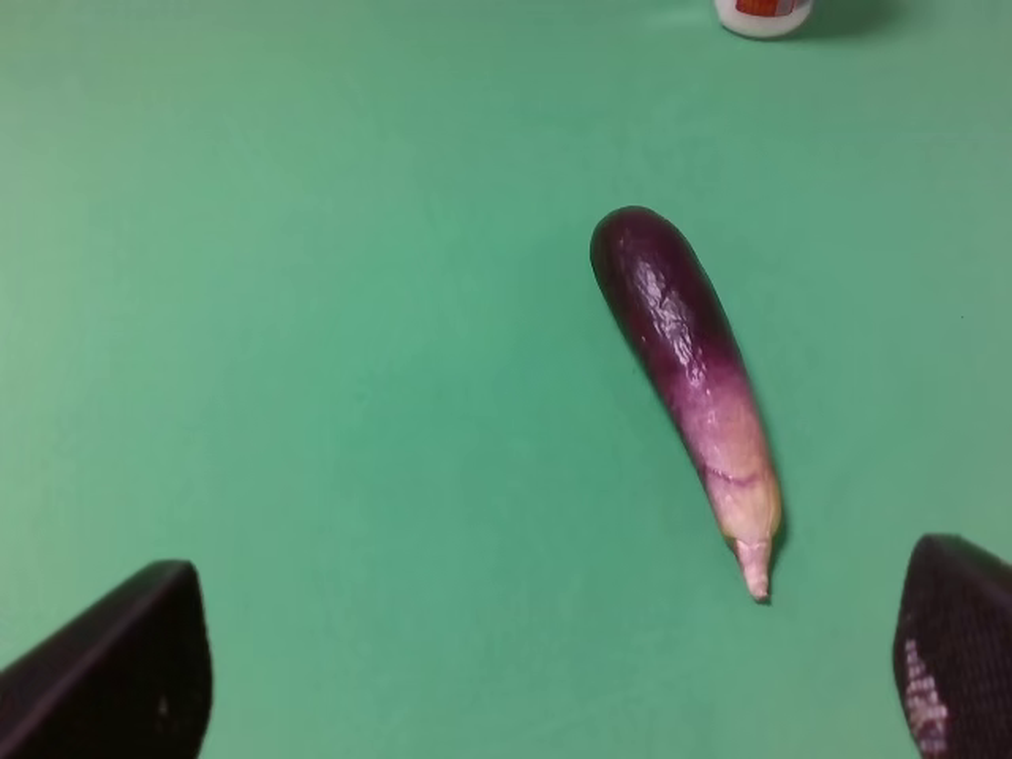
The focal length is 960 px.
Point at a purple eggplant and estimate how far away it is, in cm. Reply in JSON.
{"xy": [655, 285], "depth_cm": 32.8}
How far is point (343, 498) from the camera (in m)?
0.334
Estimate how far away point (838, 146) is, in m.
0.430
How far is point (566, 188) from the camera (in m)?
0.417
